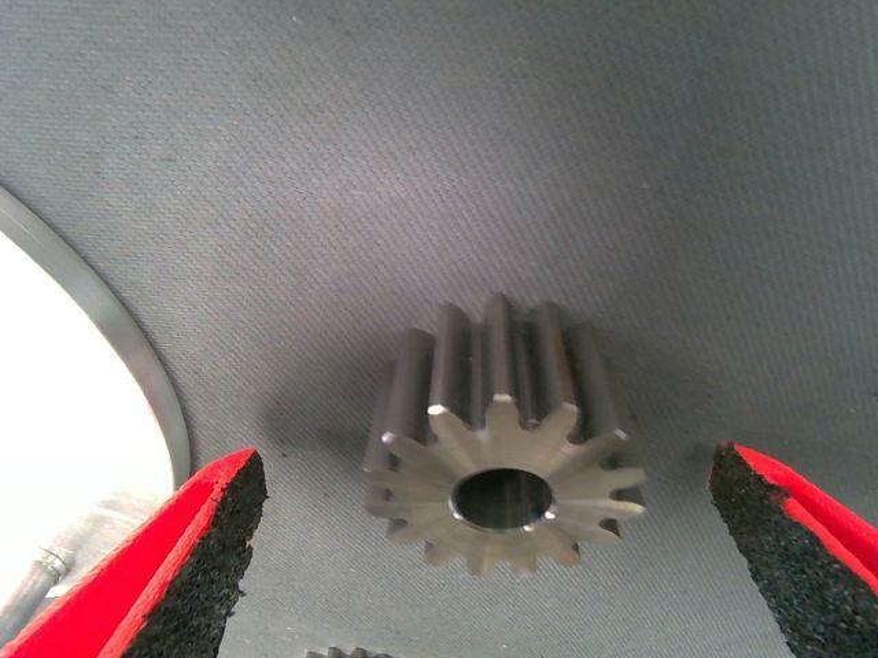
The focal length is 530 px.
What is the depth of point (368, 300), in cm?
8.6
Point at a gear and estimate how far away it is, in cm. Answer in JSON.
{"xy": [501, 428], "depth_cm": 7.2}
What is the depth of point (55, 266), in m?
0.080
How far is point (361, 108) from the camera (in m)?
0.069
